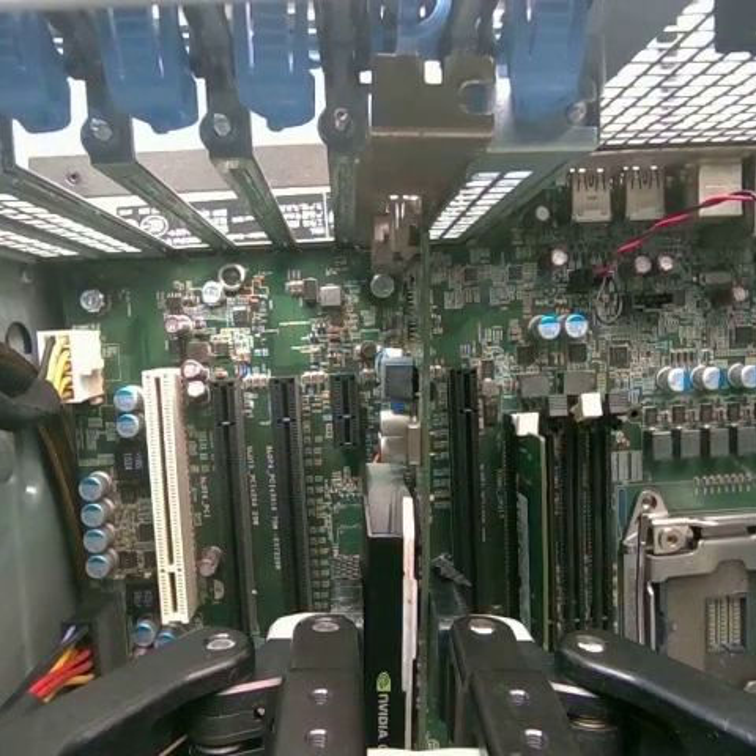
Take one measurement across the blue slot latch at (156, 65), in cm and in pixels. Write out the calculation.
Actual size ≈ 1.2 cm
Edges: (108, 78), (186, 58)
Apparent size = √((186 - 108)² + (78 - 58)²) = 81 px
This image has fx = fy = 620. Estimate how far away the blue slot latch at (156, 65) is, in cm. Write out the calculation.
Distance = focal length · actual size / apparent size = 620 · 1.2 / 81 = 9.2 cm
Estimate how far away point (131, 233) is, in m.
0.173
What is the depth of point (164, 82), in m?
0.093
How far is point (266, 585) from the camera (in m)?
0.220
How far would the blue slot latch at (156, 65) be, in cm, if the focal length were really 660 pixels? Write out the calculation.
Distance = focal length · actual size / apparent size = 660 · 1.2 / 81 = 9.8 cm
